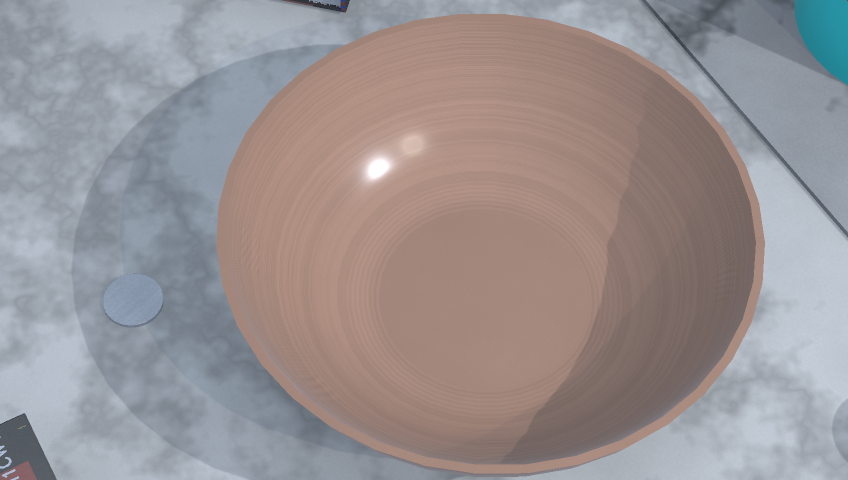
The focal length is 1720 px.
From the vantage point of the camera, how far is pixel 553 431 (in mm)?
575

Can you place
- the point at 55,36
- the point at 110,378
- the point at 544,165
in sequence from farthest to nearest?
the point at 55,36 → the point at 544,165 → the point at 110,378

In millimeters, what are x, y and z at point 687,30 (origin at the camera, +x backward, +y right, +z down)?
(-685, 105, -83)

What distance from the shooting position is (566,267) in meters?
0.622

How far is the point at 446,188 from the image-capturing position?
2.093 feet

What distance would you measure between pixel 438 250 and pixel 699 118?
0.105 metres

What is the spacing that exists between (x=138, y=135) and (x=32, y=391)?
0.371 feet

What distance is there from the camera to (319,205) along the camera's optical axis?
2.029ft

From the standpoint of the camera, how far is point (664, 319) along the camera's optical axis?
1.962 ft

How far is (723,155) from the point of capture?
595 millimetres

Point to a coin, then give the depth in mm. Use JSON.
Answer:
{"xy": [133, 300], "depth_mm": 613}

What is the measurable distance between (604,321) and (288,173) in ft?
0.405

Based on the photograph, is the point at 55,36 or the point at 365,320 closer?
the point at 365,320

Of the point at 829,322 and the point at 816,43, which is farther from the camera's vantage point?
the point at 816,43

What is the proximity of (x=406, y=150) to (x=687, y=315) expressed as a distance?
12.2 centimetres

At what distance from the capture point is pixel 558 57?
627 millimetres

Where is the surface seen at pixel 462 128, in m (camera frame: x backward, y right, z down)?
(-0.639, 0.014, -0.041)

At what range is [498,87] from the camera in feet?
2.086
